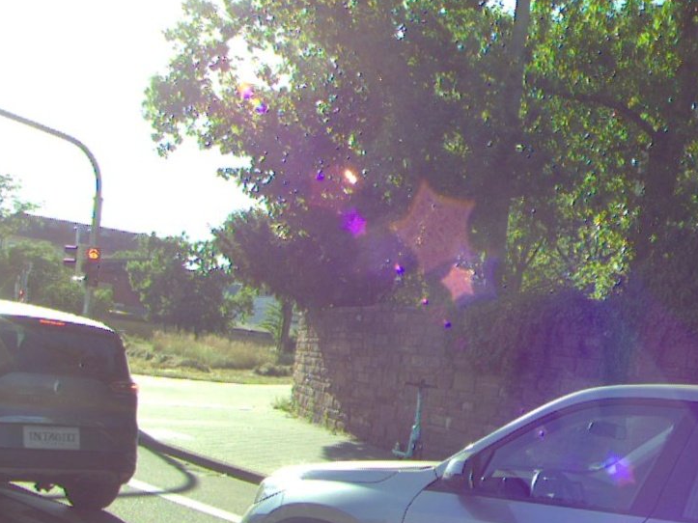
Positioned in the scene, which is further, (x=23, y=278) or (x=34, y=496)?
(x=23, y=278)

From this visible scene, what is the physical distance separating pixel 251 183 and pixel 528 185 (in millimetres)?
7480

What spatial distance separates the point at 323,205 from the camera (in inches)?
774

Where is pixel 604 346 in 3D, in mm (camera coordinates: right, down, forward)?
(3242, 1023, 11760)

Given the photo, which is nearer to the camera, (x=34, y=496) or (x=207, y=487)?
(x=34, y=496)

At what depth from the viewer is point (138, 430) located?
8.19 m

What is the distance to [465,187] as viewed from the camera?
16.4 m

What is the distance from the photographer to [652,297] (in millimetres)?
11526

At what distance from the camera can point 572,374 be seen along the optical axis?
1241 centimetres

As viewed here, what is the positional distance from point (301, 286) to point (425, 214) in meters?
5.11

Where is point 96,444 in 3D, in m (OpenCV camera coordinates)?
(-1.97, 1.41, 7.80)

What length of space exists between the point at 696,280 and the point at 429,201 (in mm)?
6561

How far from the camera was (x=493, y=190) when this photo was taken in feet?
50.0

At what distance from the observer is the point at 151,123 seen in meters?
16.2

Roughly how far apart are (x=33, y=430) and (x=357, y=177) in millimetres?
13631

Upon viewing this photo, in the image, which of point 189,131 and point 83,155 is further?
point 83,155

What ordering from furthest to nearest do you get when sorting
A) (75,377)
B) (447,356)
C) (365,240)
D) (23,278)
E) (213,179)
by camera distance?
(23,278), (213,179), (365,240), (447,356), (75,377)

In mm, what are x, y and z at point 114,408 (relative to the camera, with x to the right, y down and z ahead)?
(-1861, 1158, 7969)

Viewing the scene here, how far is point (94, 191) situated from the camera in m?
21.5

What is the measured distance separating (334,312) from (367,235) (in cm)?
208

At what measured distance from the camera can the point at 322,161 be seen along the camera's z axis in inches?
787

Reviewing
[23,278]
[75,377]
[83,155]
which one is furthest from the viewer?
[23,278]

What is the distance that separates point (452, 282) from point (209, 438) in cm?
456
